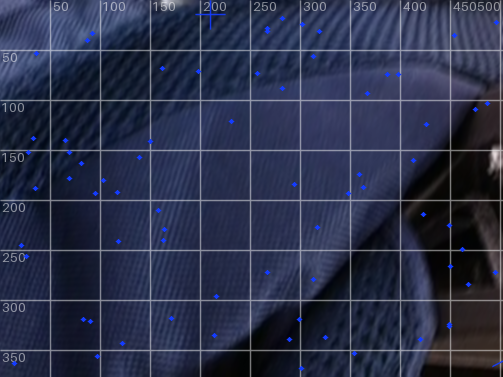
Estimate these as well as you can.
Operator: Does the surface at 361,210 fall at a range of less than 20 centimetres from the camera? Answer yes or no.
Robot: Yes
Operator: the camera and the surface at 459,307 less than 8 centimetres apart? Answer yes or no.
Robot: No
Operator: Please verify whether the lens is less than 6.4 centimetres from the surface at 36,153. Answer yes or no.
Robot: No
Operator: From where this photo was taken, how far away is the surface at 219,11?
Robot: Around 12.3 centimetres
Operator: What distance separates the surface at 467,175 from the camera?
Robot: Around 13.6 centimetres
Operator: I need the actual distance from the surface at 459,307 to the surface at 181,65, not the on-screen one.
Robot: Around 7.7 centimetres
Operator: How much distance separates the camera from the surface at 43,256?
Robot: Around 10.2 centimetres
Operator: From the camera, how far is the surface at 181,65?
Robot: Around 11.8 centimetres
